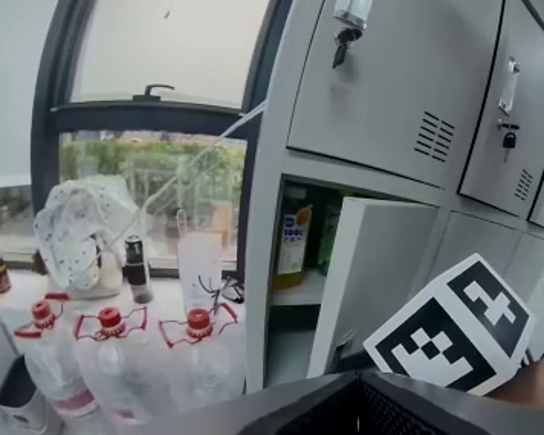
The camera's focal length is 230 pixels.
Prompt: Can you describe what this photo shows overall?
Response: The photo shows a window on the left and a bank of grey metal lockers on the right. Large clear bottles with red caps stand near the window along with a few other items. A cube with black and white markers is in the lower right, and there is greenery outside the window.

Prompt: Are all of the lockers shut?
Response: No, one of the lower lockers is open.

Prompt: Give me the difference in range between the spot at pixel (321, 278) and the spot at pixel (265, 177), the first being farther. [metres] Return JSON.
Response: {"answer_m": 0.178}

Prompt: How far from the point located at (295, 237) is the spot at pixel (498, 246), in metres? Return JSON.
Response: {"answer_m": 0.455}

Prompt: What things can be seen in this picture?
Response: Lockers, keys, a window, bottles, a spotted white cloth or bag, and a marker cube.

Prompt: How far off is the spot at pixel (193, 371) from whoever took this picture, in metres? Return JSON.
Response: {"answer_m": 0.563}

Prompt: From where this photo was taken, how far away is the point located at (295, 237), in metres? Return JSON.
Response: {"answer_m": 0.397}

